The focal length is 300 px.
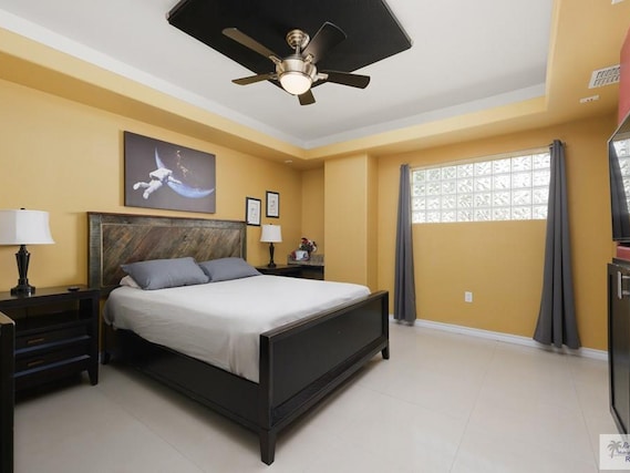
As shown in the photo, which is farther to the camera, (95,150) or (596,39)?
(95,150)

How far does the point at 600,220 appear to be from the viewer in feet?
9.33

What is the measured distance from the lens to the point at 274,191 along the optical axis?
4.80m

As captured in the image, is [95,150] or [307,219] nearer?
[95,150]

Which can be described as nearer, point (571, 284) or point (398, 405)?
point (398, 405)

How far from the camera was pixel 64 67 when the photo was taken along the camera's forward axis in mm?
2330

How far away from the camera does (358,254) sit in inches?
165

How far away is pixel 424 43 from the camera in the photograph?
237cm

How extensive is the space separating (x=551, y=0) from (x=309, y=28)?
1615 mm

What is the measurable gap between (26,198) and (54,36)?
1304mm

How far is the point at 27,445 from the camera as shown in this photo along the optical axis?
175cm

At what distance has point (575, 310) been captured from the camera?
2.93 metres

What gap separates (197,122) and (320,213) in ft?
8.03

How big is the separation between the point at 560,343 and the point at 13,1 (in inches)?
208

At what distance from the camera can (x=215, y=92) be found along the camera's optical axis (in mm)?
3299

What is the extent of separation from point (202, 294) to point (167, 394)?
767 millimetres

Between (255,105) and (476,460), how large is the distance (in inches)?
149

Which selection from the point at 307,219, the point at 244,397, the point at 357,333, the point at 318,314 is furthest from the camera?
the point at 307,219

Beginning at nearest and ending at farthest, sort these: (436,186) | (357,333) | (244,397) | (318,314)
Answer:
(244,397) → (318,314) → (357,333) → (436,186)

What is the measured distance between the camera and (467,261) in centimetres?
363

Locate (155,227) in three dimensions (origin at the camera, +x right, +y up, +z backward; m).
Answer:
(-1.72, 0.10, -3.31)

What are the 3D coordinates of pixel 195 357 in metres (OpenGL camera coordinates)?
(-0.78, -0.79, -1.99)

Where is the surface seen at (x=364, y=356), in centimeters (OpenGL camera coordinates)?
(43, -102, -252)
